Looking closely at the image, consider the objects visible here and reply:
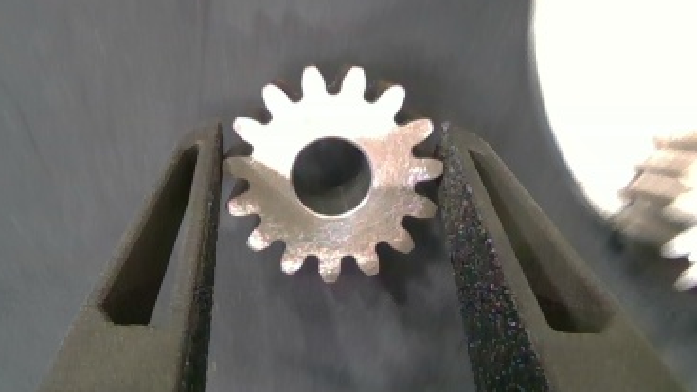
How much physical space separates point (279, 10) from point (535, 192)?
8.2 cm

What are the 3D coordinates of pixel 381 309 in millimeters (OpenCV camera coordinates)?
(8, 31, 171)

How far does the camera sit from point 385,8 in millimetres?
158

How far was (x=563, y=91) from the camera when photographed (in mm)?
158

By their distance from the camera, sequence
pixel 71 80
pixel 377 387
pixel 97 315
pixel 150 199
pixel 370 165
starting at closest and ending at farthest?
pixel 97 315 < pixel 150 199 < pixel 370 165 < pixel 71 80 < pixel 377 387

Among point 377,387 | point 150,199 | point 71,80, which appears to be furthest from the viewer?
point 377,387

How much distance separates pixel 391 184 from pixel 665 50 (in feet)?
0.266

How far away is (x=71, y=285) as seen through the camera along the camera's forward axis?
0.162 meters

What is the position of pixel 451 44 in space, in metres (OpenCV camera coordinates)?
(0.026, -0.039, 0.161)

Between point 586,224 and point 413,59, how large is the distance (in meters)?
0.063

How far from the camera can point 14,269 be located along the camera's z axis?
160 millimetres

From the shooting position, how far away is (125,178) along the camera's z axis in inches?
6.24

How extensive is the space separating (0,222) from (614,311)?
0.485 ft

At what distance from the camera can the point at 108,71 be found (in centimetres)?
15.4

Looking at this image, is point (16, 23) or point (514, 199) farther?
point (16, 23)

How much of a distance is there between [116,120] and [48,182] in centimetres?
2.5

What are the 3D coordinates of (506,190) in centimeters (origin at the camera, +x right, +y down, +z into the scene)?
(2.6, -0.1, 10.7)

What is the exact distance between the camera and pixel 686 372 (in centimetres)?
18.2

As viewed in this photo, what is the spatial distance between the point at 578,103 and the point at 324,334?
0.089 m

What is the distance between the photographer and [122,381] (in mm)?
68

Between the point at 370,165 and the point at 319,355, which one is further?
the point at 319,355

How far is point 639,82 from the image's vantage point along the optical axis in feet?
0.522
